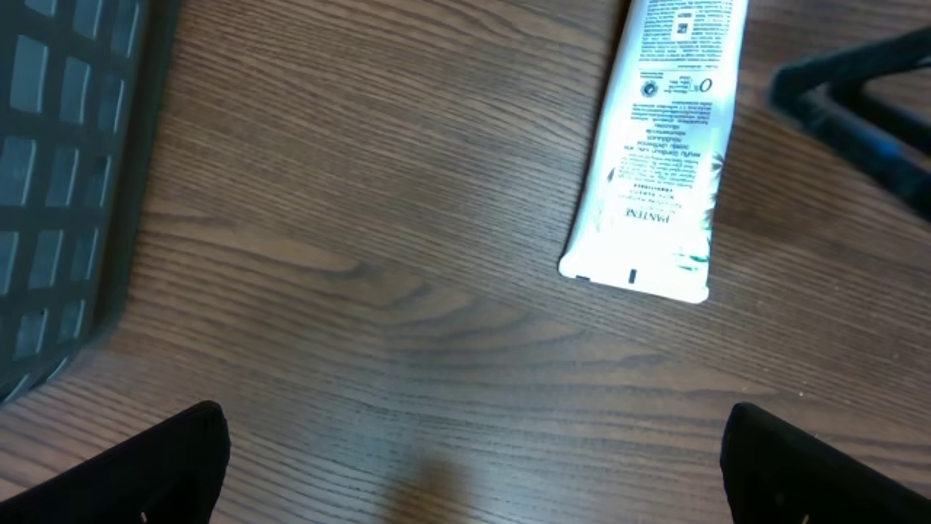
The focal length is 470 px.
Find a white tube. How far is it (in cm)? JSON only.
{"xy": [637, 249], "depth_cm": 23.9}
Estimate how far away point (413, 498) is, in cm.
28.1
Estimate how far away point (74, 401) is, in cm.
28.3
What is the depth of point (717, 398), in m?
0.271
